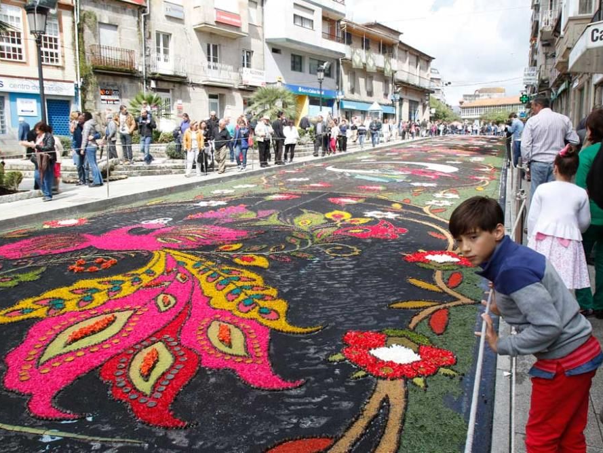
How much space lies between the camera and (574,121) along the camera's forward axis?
28619 millimetres

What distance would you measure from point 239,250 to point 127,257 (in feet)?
4.25

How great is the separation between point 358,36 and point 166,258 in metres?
46.0

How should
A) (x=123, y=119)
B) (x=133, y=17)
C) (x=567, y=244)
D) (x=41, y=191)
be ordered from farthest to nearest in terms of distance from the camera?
(x=133, y=17) > (x=123, y=119) > (x=41, y=191) > (x=567, y=244)

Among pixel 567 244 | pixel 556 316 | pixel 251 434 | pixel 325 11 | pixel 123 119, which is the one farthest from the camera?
pixel 325 11

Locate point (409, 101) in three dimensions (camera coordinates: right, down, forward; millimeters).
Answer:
(12584, -14562, 61099)

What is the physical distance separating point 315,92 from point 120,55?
56.6 feet

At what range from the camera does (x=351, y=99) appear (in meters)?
45.2

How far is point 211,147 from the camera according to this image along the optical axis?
16091mm

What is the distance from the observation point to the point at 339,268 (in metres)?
5.64

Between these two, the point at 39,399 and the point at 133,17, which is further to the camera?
the point at 133,17

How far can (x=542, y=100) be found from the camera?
6845 millimetres

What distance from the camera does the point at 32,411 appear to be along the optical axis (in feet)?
9.63

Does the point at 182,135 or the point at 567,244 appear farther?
the point at 182,135

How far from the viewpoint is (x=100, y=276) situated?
17.6ft

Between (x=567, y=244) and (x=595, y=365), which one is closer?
(x=595, y=365)

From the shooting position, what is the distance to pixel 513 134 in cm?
1408

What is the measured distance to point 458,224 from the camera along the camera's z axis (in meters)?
2.09

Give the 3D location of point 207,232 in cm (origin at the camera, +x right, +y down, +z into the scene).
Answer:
(-131, 9, 733)

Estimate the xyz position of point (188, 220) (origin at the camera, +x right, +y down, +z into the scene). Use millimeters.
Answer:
(-1794, -97, 8360)

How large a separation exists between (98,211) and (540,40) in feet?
146

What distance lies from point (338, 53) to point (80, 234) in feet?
122

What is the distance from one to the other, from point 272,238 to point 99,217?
147 inches
